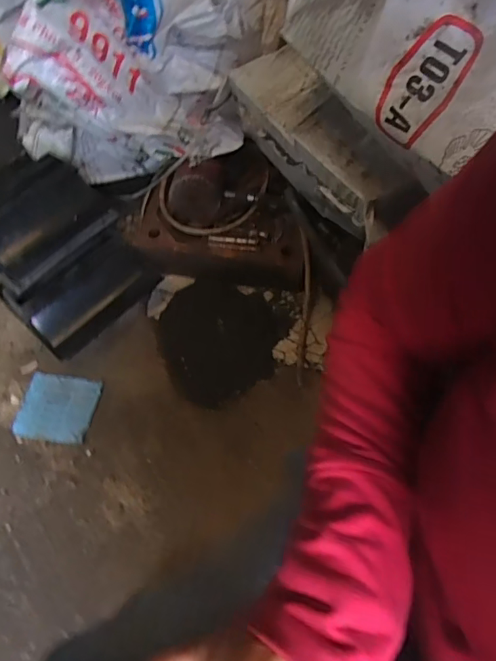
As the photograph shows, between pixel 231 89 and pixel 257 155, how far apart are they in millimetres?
198

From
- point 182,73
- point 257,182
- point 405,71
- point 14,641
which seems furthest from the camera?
point 257,182

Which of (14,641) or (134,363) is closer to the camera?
(14,641)

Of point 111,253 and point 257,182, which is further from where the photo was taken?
point 257,182

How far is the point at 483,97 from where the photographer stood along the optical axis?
0.44 metres

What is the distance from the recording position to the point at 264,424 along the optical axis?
36.27 inches

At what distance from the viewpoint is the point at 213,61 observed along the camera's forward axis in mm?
949

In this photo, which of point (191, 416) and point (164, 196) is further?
point (164, 196)

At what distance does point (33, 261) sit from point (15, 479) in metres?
0.39

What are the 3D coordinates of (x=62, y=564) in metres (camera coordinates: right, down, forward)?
(-0.291, 0.365, 0.840)

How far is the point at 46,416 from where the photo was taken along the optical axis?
3.117 feet

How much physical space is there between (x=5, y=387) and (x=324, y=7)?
0.86 metres

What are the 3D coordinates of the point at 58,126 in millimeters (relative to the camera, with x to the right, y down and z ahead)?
(-431, -466, 1107)

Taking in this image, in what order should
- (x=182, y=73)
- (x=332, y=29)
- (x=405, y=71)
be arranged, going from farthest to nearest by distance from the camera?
1. (x=182, y=73)
2. (x=332, y=29)
3. (x=405, y=71)

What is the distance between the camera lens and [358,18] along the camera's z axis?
1.695ft

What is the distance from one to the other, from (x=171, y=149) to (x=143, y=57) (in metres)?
0.19

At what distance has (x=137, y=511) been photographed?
868 mm

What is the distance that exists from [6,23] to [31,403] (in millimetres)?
1060

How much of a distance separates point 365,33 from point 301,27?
0.403 ft

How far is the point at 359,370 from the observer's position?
0.35m

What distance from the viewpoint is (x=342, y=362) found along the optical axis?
35.6 centimetres

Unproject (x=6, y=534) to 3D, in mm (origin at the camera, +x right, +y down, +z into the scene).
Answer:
(-393, 328, 868)

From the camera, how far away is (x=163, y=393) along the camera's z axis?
94.4 cm
